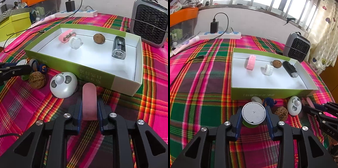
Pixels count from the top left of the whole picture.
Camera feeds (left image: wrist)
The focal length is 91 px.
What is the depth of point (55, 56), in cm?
19.3
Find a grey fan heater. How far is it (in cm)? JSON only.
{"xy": [151, 23], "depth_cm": 16.7}
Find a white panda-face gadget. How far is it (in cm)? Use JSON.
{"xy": [63, 84], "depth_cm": 12.3}
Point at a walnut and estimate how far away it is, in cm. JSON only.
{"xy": [99, 38], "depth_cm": 19.9}
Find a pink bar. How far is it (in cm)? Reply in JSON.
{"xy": [89, 101], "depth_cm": 10.5}
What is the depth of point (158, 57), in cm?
18.2
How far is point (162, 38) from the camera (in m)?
0.172
